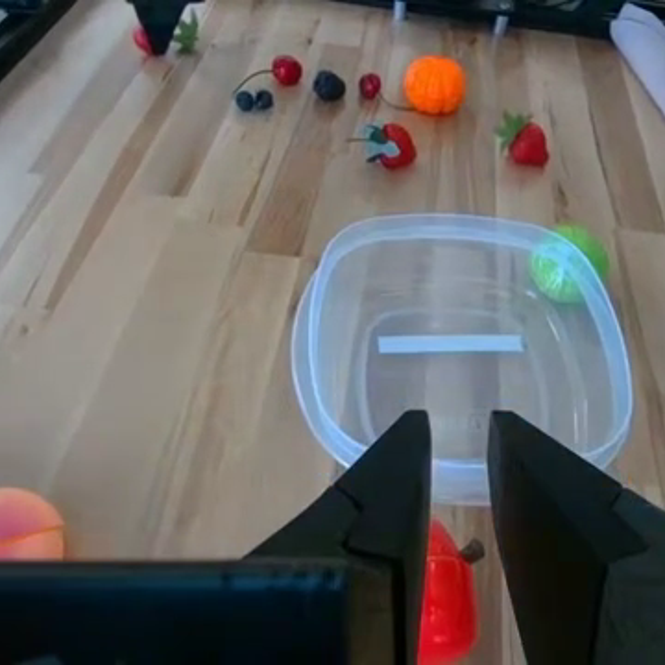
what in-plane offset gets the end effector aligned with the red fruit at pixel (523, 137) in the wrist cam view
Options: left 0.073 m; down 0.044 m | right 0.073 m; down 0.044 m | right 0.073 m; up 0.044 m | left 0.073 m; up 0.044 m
right 0.073 m; up 0.044 m

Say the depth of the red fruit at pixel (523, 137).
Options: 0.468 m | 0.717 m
0.468 m

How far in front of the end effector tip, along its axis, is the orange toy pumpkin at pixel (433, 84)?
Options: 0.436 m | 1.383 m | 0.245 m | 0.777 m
0.436 m

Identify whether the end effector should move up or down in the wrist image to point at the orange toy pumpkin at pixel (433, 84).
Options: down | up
up

